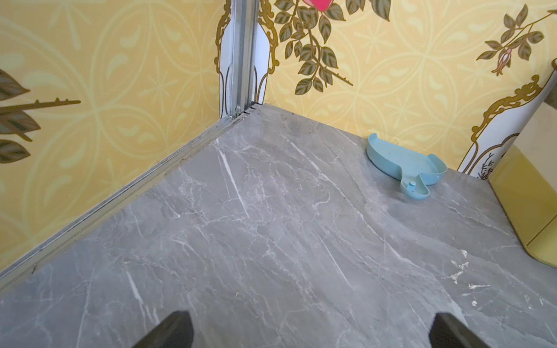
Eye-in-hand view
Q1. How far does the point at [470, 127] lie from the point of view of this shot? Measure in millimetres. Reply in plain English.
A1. The distance between the lens and the point at [470, 127] is 439mm.

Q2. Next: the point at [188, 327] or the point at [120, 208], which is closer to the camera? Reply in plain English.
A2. Of the point at [188, 327] and the point at [120, 208], the lower depth value goes to the point at [188, 327].

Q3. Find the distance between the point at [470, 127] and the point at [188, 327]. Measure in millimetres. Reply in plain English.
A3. The point at [470, 127] and the point at [188, 327] are 535mm apart.

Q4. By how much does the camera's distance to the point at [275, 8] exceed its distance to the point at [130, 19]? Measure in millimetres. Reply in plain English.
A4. Relative to the camera, the point at [275, 8] is deeper than the point at [130, 19] by 178mm.

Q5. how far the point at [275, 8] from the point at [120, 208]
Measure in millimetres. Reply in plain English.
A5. The vector from the point at [275, 8] to the point at [120, 208] has a length of 398mm.

